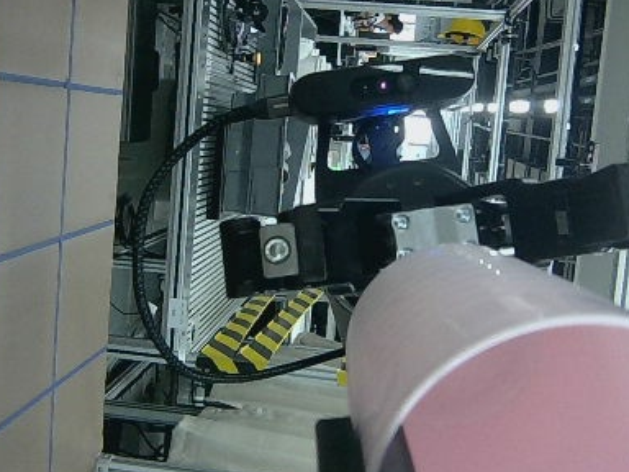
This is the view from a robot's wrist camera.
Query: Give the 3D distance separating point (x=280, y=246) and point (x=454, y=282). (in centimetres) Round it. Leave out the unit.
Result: 11
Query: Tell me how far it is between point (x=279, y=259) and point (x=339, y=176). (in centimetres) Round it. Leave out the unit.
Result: 8
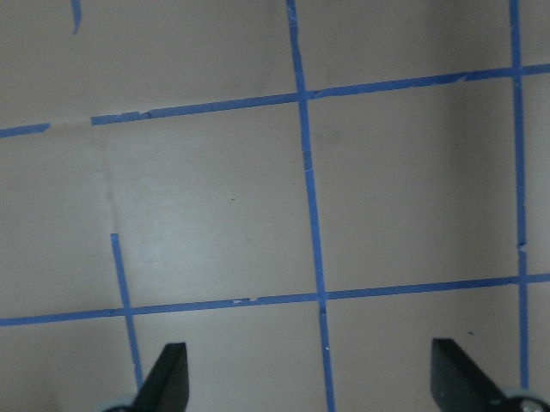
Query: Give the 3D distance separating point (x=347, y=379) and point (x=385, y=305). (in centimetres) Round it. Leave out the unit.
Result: 11
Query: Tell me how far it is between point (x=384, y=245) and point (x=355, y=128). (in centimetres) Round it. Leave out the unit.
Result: 14
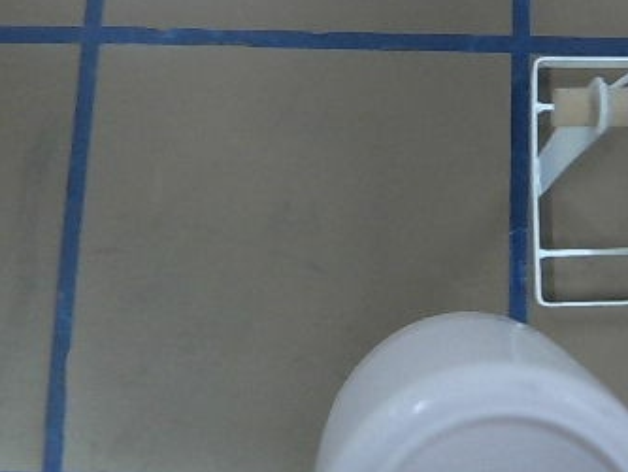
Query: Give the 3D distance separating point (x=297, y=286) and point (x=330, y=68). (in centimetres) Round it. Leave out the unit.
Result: 12
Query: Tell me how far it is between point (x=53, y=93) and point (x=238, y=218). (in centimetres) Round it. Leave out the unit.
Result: 12
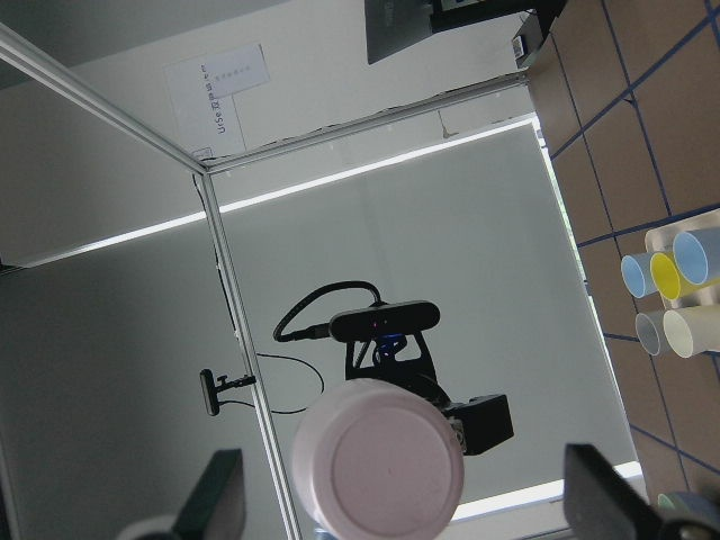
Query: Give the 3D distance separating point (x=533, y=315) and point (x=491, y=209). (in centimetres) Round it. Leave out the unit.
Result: 52
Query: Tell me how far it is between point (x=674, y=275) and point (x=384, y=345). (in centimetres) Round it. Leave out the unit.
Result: 61
